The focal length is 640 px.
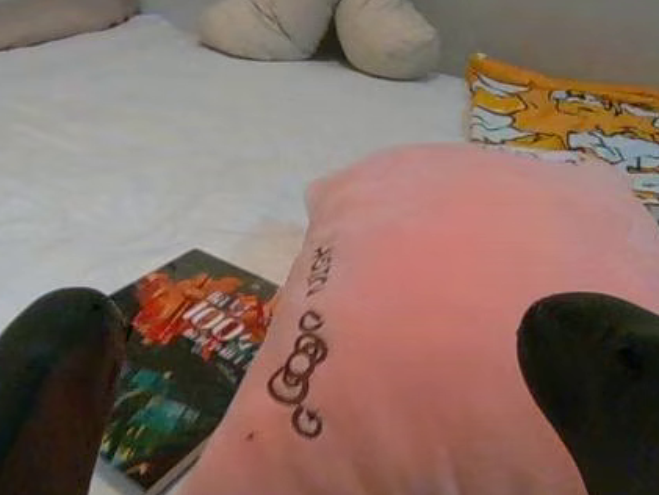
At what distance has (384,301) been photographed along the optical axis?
0.928 feet

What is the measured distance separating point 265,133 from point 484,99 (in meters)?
0.436

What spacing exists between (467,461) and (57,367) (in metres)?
0.196

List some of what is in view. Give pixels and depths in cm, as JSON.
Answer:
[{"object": "pillow", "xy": [465, 362], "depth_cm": 25.5}]

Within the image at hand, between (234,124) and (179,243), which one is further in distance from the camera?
(234,124)

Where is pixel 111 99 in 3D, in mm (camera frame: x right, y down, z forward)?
(-309, -209, 885)

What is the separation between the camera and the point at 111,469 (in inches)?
12.94

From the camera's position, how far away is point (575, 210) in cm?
35.4

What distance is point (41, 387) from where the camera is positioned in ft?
0.222

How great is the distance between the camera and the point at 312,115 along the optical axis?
94.7 centimetres

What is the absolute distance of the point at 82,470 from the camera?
0.079 meters

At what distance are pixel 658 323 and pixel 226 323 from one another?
37.9 centimetres

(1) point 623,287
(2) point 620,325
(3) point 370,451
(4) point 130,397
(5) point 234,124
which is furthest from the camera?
(5) point 234,124

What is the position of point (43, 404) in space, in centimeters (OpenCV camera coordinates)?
(-3.1, 1.7, 6.7)

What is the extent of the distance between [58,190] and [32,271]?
160 mm

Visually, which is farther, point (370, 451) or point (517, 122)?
point (517, 122)

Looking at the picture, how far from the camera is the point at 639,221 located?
369 millimetres

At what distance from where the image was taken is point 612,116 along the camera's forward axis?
111.5 cm
